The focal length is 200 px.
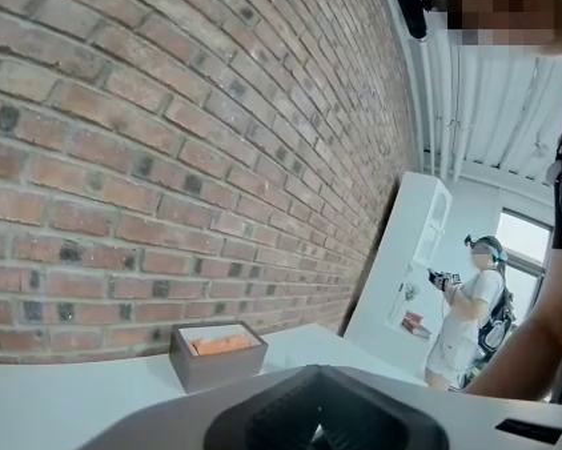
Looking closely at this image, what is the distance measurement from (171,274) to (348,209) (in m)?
0.830

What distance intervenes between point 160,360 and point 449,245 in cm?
288.5

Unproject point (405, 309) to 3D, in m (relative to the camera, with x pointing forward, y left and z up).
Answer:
(1.285, -0.974, -0.645)

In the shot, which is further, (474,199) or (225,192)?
(474,199)

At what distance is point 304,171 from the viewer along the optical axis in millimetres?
678

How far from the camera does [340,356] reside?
650mm

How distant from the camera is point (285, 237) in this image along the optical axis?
687mm

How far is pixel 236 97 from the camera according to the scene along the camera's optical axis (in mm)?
447

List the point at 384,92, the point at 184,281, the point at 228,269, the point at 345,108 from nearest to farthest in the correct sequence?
the point at 184,281 < the point at 228,269 < the point at 345,108 < the point at 384,92

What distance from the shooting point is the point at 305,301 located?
0.891 metres

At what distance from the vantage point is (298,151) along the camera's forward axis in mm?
634

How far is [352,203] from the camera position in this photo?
3.277ft

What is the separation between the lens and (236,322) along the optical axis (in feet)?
1.739

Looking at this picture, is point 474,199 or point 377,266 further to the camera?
point 474,199

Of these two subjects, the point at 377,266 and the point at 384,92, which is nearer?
the point at 384,92

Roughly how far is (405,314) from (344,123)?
1479 mm

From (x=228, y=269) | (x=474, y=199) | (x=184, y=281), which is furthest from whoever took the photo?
(x=474, y=199)

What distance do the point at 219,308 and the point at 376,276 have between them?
119.3 centimetres

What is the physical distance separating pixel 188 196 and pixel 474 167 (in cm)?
330.9

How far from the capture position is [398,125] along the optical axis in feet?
4.136

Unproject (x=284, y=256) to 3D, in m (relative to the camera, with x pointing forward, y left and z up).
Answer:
(0.706, -0.010, -0.110)

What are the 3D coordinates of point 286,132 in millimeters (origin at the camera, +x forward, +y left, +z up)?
(581, -12, 270)

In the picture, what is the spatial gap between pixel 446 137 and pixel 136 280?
239.9 cm
